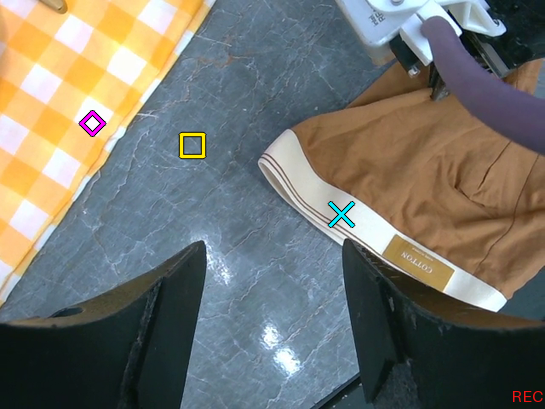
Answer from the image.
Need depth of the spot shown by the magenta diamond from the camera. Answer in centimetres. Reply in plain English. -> It's 27.5 cm away.
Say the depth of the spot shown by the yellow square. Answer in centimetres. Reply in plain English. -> 28.9 cm from the camera.
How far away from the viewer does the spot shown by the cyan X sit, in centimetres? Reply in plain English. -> 28.4 cm.
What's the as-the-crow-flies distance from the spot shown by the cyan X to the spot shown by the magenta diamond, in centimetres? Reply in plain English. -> Roughly 22.1 cm.
